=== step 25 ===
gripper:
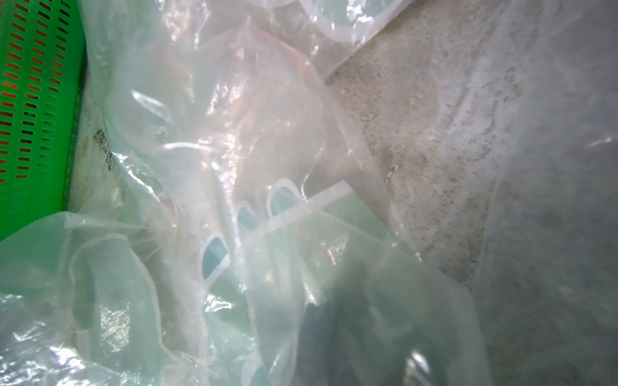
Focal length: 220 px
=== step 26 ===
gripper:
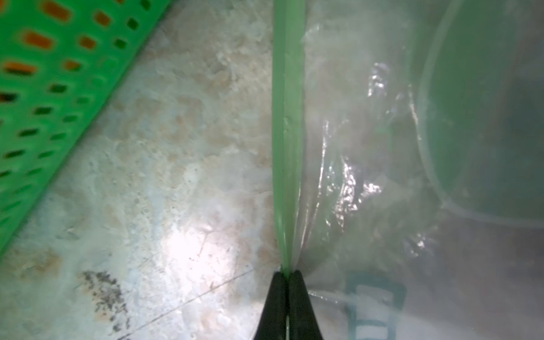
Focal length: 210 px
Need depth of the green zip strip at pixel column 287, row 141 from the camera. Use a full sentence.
In camera coordinates, the green zip strip at pixel column 287, row 141 has a depth of 95 millimetres.
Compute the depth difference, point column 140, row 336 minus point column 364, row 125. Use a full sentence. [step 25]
Depth-wise, point column 140, row 336 exceeds point column 364, row 125 by 48 millimetres.
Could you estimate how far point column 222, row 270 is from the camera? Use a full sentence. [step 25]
From the lens, point column 222, row 270 is about 124 millimetres away.
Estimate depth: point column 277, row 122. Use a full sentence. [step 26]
The scene depth at point column 277, row 122 is 93 millimetres.
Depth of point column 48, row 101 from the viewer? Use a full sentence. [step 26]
Relative to the camera, point column 48, row 101 sits at a depth of 74 millimetres.
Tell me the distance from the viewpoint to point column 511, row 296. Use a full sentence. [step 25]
The z-distance from the camera to point column 511, row 296 is 72 millimetres.
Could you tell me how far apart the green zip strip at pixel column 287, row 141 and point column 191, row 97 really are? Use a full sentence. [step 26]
The Euclidean distance from the green zip strip at pixel column 287, row 141 to point column 191, row 97 measures 46 millimetres.
